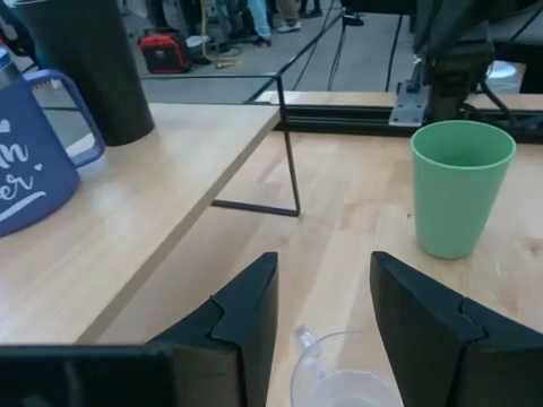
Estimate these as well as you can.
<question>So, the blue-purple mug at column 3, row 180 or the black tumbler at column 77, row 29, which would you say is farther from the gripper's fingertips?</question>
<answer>black tumbler</answer>
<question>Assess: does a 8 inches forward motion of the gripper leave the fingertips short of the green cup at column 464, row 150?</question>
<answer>Yes</answer>
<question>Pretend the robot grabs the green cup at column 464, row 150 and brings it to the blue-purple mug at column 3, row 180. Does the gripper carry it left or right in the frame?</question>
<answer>left</answer>
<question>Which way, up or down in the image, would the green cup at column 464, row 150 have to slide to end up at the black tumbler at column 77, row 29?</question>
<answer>up</answer>
